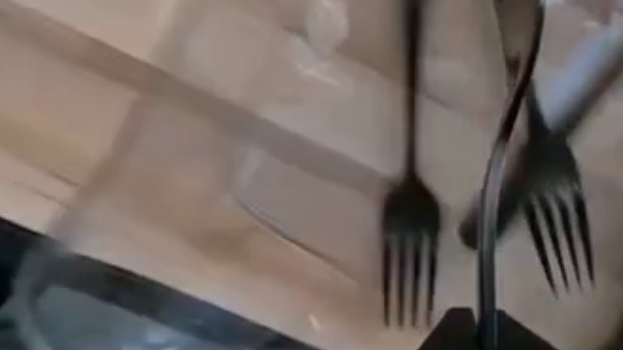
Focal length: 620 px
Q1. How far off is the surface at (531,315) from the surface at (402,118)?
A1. Approx. 0.105 m

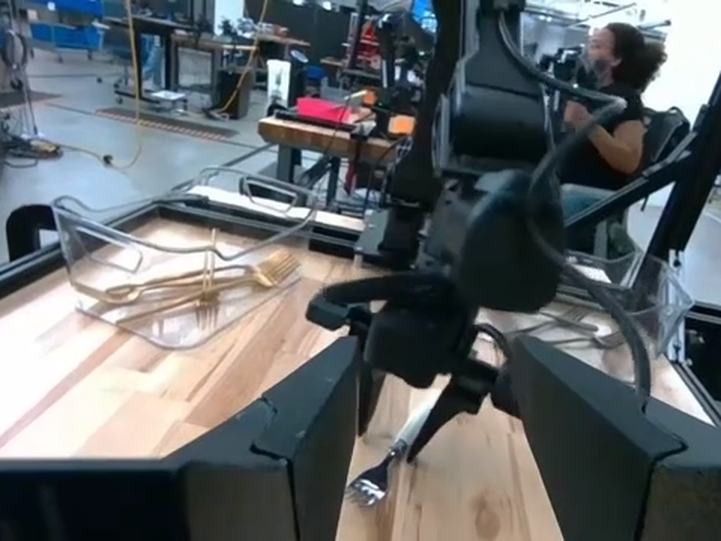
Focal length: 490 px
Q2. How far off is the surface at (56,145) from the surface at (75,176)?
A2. Approx. 0.622 m

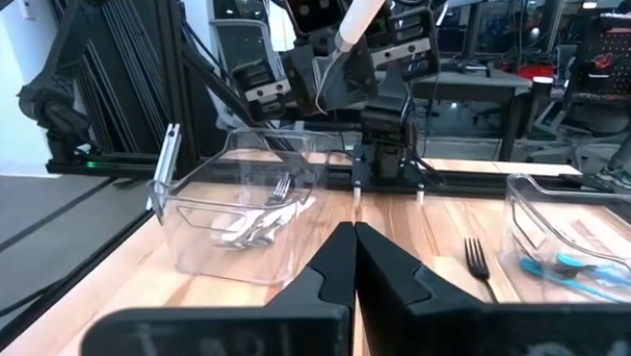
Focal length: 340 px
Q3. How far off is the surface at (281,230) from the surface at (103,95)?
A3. Approx. 2.522 m

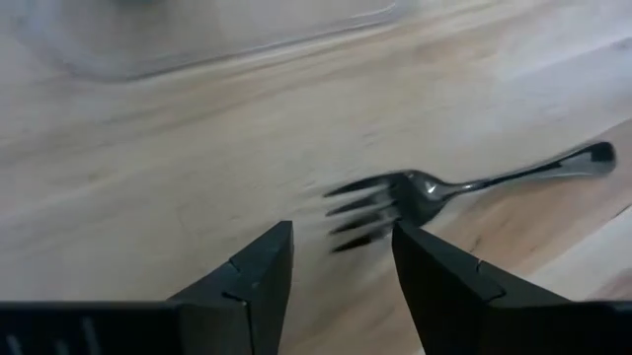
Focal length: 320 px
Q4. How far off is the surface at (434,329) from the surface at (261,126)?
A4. Approx. 0.080 m

